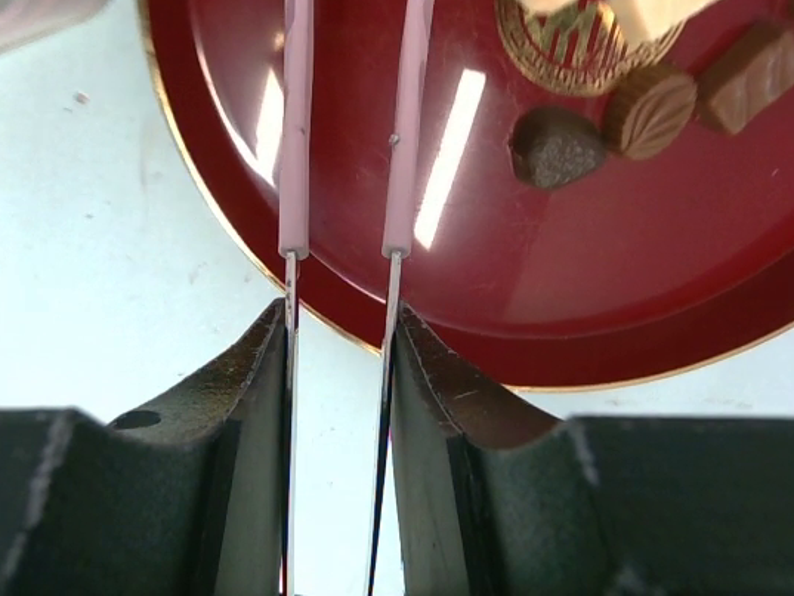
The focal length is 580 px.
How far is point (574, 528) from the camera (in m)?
0.034
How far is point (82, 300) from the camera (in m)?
0.243
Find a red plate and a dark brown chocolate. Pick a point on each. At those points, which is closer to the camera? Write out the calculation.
Red plate: at (649, 269), depth ≈ 24.0 cm
Dark brown chocolate: at (556, 145), depth ≈ 20.0 cm
Compare the depths: 20.0 < 24.0
Answer: dark brown chocolate
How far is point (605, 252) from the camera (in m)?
0.237
